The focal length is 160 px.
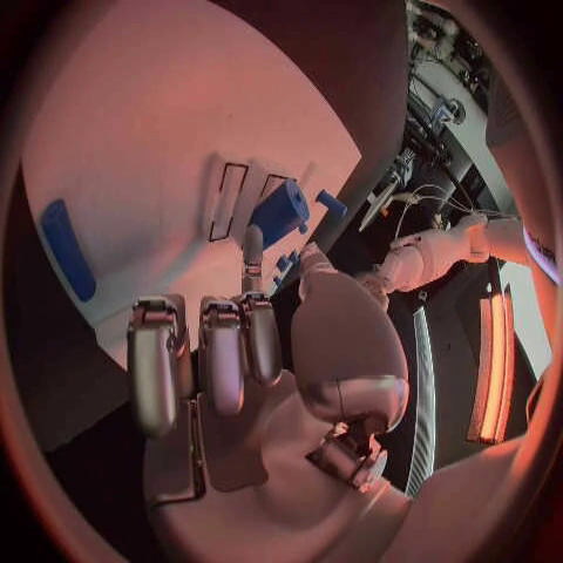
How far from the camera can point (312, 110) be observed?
0.346ft

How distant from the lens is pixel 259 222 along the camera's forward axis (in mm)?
129

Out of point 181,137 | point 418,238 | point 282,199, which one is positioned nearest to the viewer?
point 181,137

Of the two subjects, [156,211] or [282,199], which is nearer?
[156,211]

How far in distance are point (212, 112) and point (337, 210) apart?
0.18 meters

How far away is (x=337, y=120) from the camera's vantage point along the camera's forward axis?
0.13 metres

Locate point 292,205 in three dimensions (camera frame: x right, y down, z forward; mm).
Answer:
(12, -47, 117)

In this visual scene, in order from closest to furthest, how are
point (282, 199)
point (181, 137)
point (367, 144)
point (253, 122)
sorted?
1. point (181, 137)
2. point (253, 122)
3. point (282, 199)
4. point (367, 144)

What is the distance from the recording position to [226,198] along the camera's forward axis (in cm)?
10.4

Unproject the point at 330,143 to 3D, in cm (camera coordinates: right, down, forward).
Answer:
(6.3, -13.2, 15.5)

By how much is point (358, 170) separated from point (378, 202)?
4.769ft

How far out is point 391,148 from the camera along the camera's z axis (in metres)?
0.34

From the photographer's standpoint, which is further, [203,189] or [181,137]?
[203,189]

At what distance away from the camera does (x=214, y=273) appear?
0.573ft

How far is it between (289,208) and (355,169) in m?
0.25

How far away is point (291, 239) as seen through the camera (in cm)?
26.6

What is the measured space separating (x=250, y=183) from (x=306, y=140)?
0.07 m

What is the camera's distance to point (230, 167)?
0.285 feet

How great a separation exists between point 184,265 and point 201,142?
0.291ft

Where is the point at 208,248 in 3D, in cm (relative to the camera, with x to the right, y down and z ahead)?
(-6.5, -2.6, 14.0)

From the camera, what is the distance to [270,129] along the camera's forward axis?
97mm

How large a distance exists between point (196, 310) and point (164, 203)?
140mm

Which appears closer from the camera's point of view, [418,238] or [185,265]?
[185,265]
